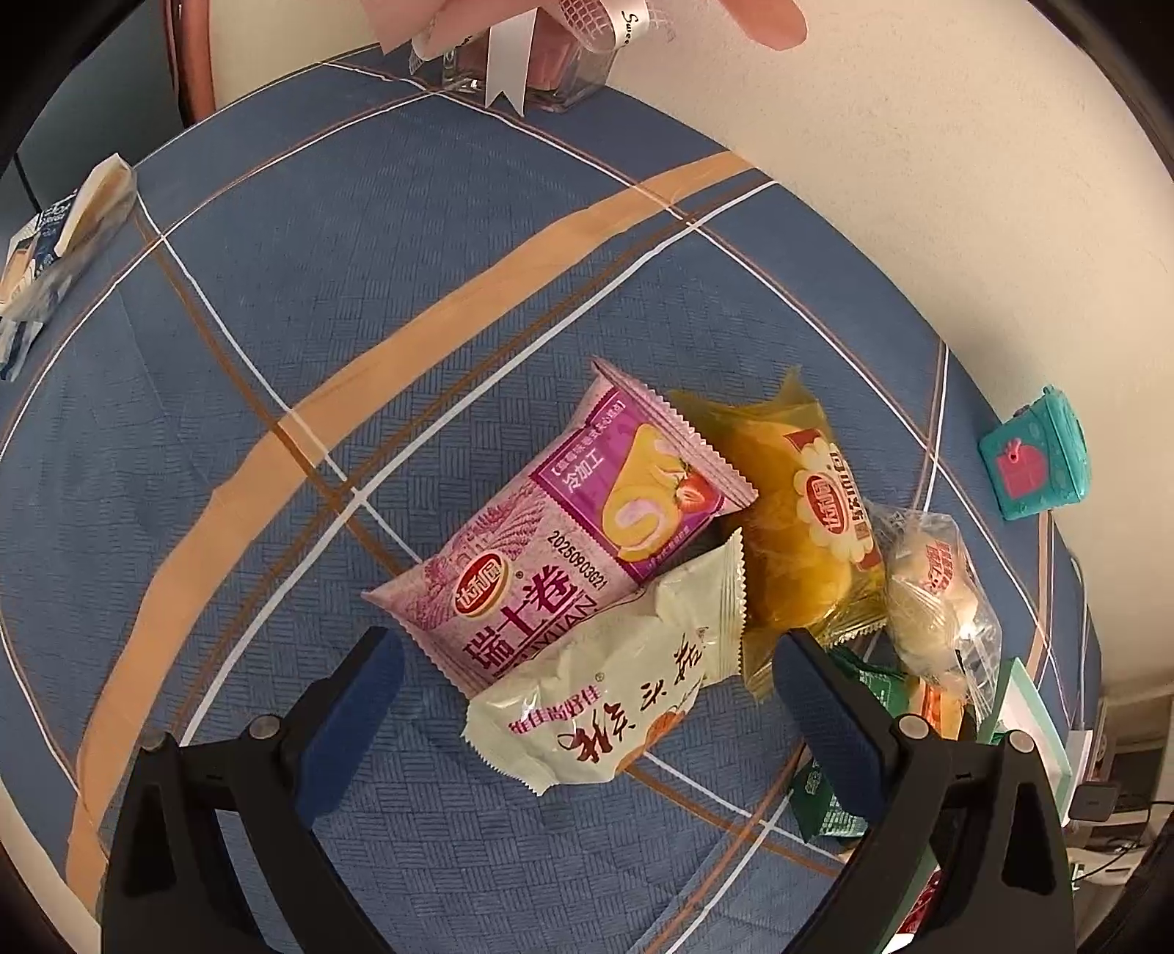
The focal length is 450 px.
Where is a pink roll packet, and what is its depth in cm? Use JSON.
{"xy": [593, 518], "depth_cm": 11.1}
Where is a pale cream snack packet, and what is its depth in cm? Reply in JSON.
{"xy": [577, 713], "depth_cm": 9.7}
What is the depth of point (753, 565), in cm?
13.7
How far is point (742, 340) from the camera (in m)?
0.197
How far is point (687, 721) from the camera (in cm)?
14.3
